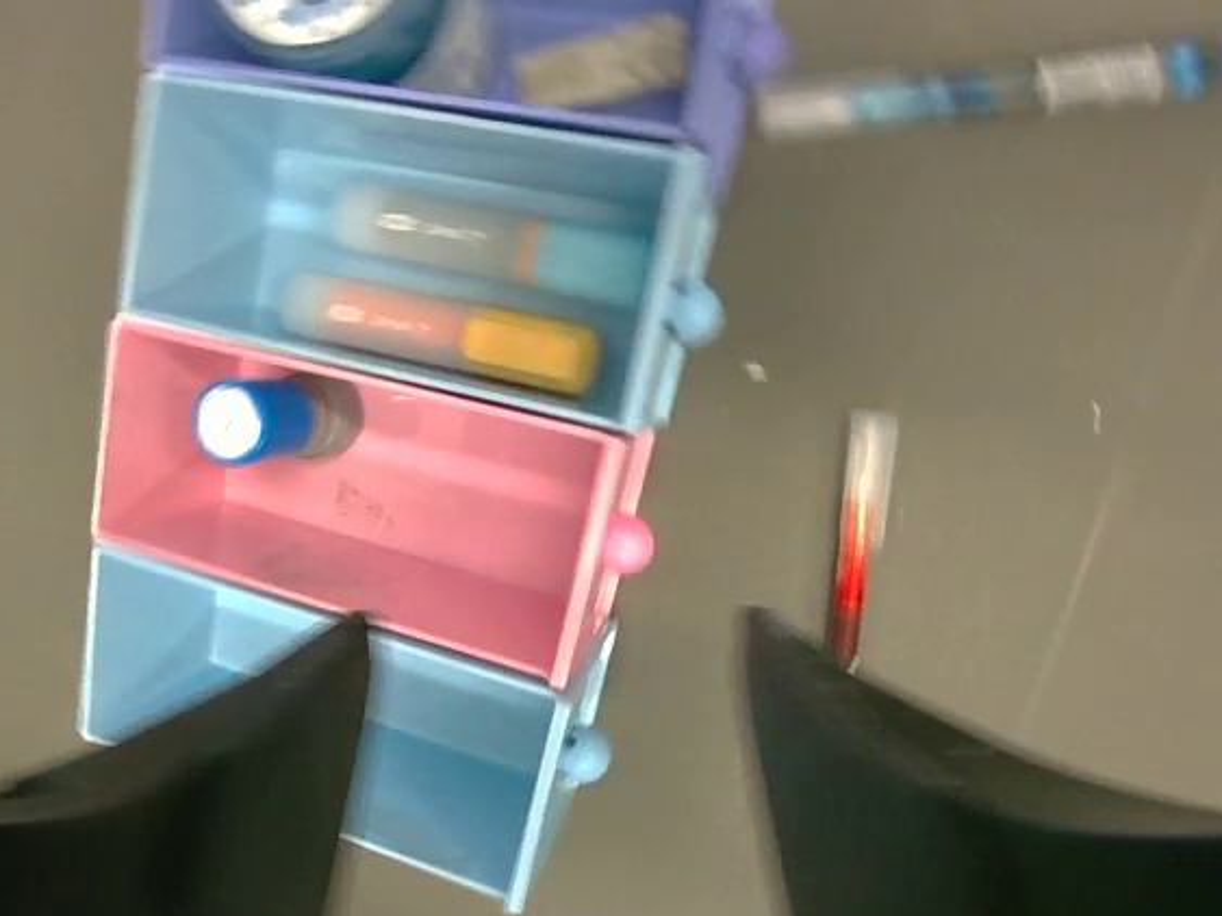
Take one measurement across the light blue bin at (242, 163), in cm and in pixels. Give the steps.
Physical size ~ 18.1 cm
Edges: (131, 212), (715, 297)
Apparent size = sqrt((715 - 131)**2 + (297 - 212)**2) = 590 px
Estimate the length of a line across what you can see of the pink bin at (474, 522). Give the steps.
Physical size ~ 17.8 cm
Edges: (102, 448), (636, 568)
Apparent size = sqrt((636 - 102)**2 + (568 - 448)**2) = 547 px
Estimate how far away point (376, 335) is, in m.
0.30
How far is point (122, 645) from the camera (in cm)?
30.2
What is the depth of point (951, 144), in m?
0.27
